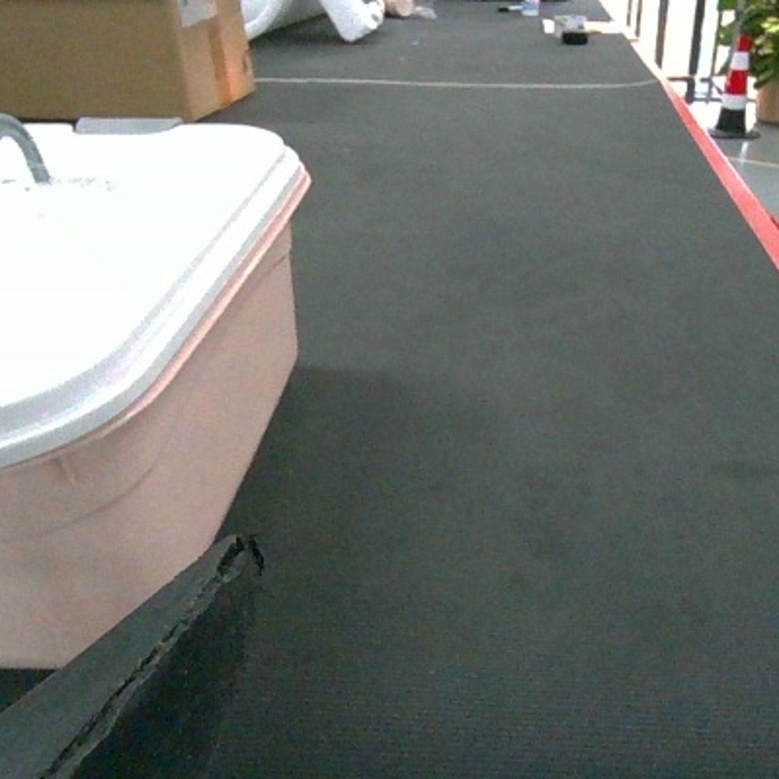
What lateral offset separates the lid at pixel (67, 287) from the gripper's fingertips?
Answer:
18.1 cm left
